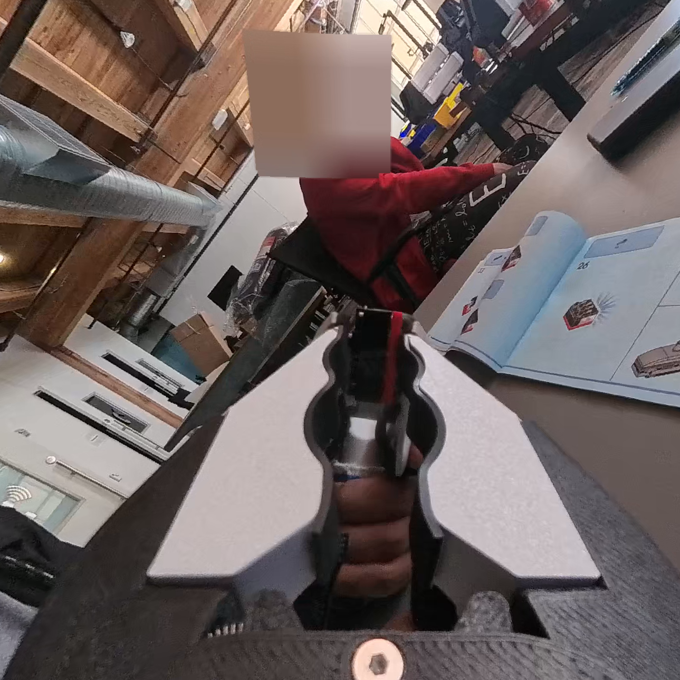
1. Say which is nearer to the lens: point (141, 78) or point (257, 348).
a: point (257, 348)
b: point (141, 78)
a: point (257, 348)
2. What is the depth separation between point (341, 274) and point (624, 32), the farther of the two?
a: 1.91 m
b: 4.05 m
a: 1.91 m
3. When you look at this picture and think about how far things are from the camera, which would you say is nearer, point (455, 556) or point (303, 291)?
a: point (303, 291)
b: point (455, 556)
b: point (455, 556)
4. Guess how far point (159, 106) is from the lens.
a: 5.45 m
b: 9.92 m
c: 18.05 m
a: 5.45 m
